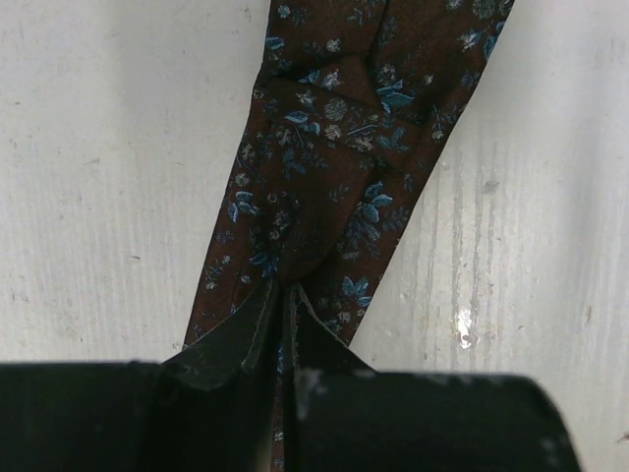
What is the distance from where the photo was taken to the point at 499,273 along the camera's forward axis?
0.151 meters

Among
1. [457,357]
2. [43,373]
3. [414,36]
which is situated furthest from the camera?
[457,357]

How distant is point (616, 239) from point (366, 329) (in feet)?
0.296

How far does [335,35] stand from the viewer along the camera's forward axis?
0.134 metres

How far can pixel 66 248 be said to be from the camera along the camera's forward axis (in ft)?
0.528

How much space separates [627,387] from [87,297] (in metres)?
0.205

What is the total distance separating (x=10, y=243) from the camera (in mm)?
163

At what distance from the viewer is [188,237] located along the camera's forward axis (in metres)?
0.157

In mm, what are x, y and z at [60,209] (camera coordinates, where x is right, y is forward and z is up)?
(-98, 159, 10)

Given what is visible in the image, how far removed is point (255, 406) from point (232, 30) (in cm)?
12.1

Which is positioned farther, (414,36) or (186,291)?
(186,291)

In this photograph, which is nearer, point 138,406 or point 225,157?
point 138,406

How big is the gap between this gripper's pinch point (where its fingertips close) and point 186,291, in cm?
3.9

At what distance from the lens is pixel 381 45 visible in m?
0.134

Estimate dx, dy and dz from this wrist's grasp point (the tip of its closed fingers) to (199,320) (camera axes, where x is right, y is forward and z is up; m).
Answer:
(-0.032, 0.008, -0.013)

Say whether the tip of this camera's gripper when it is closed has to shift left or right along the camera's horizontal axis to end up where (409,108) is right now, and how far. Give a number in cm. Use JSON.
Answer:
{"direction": "right", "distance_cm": 4.2}

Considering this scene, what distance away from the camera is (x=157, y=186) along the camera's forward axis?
0.506 ft

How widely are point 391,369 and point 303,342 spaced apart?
0.288 feet

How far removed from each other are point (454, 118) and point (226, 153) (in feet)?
0.254

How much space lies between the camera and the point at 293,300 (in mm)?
120

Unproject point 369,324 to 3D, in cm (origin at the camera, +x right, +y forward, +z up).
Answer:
(2.0, 15.8, -3.3)

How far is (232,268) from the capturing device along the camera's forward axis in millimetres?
151

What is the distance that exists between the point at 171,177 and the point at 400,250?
0.285 ft

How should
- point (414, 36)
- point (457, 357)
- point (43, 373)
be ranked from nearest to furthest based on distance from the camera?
point (43, 373) < point (414, 36) < point (457, 357)

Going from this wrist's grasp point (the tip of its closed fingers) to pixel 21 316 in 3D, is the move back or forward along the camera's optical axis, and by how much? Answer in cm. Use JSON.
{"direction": "forward", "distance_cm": 1.9}

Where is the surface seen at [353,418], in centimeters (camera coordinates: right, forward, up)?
(0.3, 3.1, -1.3)

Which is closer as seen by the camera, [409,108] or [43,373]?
[43,373]
